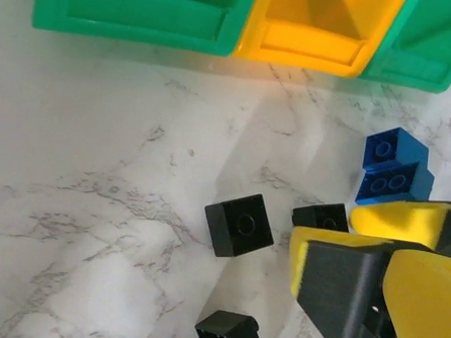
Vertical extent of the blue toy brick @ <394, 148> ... 0.03 m.
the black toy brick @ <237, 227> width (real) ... 0.04 m.
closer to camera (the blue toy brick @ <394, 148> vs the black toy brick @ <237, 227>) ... The black toy brick.
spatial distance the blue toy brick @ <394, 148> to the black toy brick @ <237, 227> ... 0.17 m.
